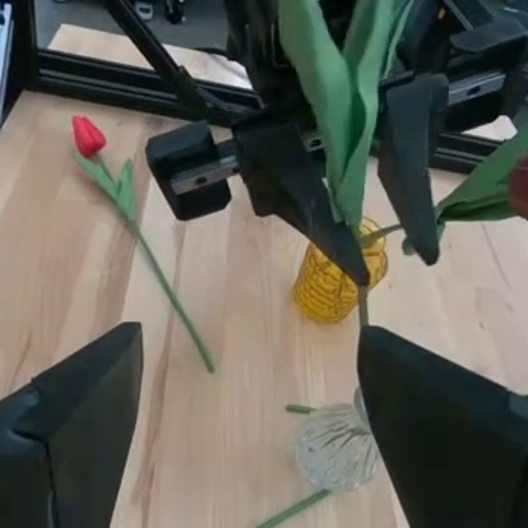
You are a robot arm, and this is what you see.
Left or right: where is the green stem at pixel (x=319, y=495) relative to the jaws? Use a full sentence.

The green stem at pixel (x=319, y=495) is positioned to the gripper's right.

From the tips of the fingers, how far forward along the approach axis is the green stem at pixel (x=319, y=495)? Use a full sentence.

The axial distance from the jaws to the green stem at pixel (x=319, y=495) is 188 millimetres.

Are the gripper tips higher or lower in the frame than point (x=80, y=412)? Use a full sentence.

In the frame, the gripper tips appear higher than point (x=80, y=412).

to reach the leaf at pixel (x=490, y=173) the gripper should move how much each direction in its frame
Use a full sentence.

Seen from the gripper's frame, the fingertips reach the leaf at pixel (x=490, y=173) by moving 129 millimetres right, 9 millimetres up and 146 millimetres forward.

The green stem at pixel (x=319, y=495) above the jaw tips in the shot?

No.

